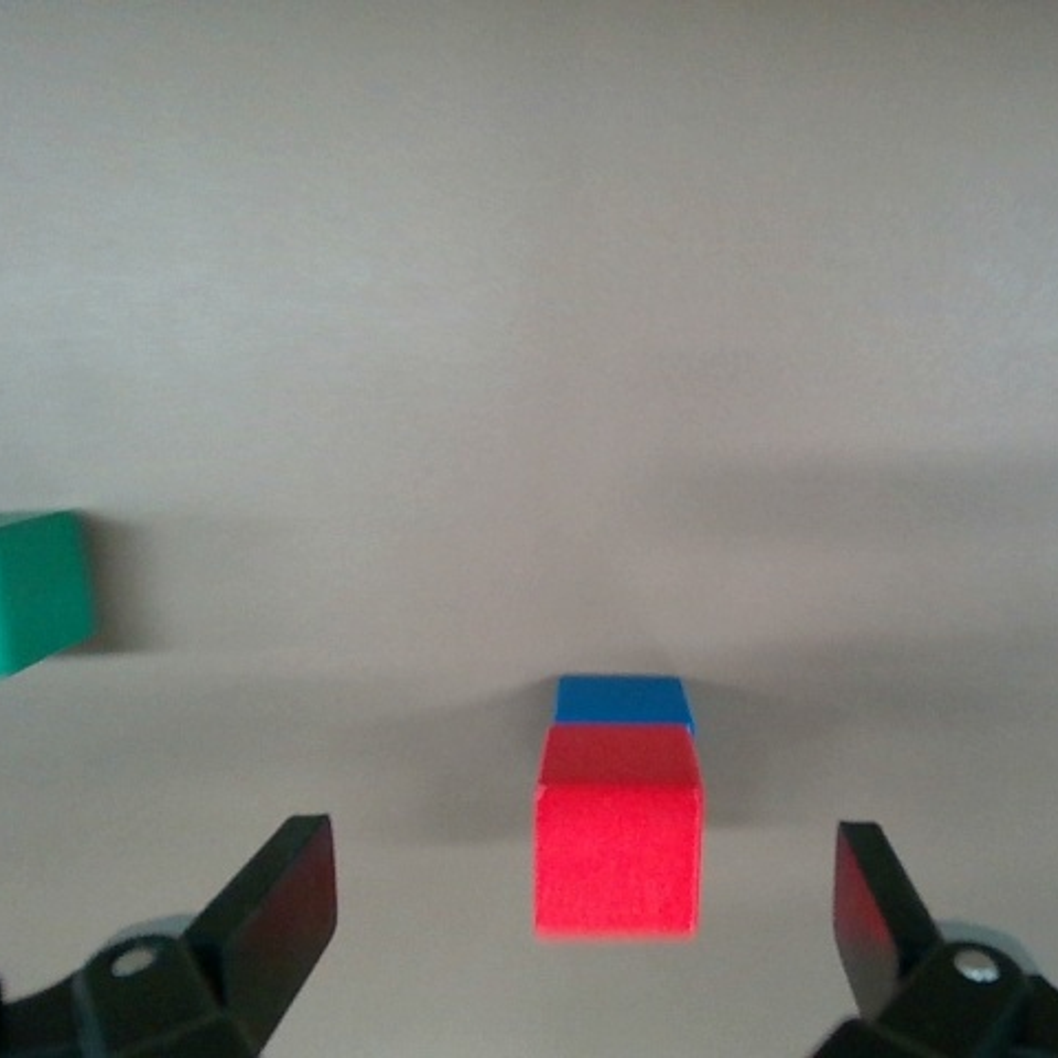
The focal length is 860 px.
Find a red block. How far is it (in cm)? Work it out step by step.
Position in the image: (618, 825)
Opposite edges: (620, 726), (620, 935)
Size in pixels = 935 - 726 = 209 px
Physical size ~ 6.6 cm
Depth = focal length * physical size / size in pixels = 860 * 6.6 / 209 = 27.2 cm
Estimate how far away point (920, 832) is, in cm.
36.7
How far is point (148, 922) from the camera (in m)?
0.351
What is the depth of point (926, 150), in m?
0.319
